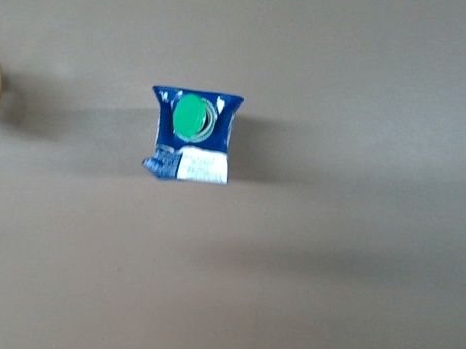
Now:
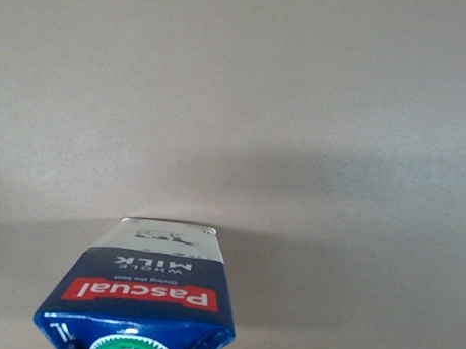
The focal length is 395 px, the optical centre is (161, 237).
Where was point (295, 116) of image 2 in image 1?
[293, 35]
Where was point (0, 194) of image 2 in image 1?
[93, 87]
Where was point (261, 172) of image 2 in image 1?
[268, 74]
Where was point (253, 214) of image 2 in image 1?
[262, 104]
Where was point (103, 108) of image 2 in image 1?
[164, 28]
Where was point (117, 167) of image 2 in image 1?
[172, 69]
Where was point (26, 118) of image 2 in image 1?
[113, 34]
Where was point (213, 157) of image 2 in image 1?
[237, 63]
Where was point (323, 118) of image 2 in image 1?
[312, 37]
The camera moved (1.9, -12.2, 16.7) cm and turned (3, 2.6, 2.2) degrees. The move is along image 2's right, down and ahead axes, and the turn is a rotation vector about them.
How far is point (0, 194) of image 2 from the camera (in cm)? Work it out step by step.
Match in image 1: (93, 87)
Lens distortion: small
Corrected for the turn = (93, 87) rotated by (-3, -2.6, -2.2) degrees = (71, 112)
Disparity in y = 112 - 194 = -82 px
Pixels from centre = 112 - 237 = -125 px
Depth = (focal length * move down - pixels from centre * move ahead) / disparity = (395 * (-12.2) - (-125) * 16.7) / (-82) = (-4819 - (-2087.5)) / (-82) = -2731.5 / (-82) = 33.3 cm
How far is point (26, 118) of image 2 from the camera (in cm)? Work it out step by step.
Match in image 1: (113, 34)
Lens distortion: small
Corrected for the turn = (113, 34) rotated by (-3, -2.6, -2.2) degrees = (89, 60)
Disparity in x = 89 - 26 = 63 px
Pixels from centre = 89 - 161 = -72 px
Depth = (focal length * move right - pixels from centre * move ahead) / disparity = (395 * 1.9 - (-72) * 16.7) / 63 = (750.5 - (-1202.4)) / 63 = 1952.9 / 63 = 31.0 cm
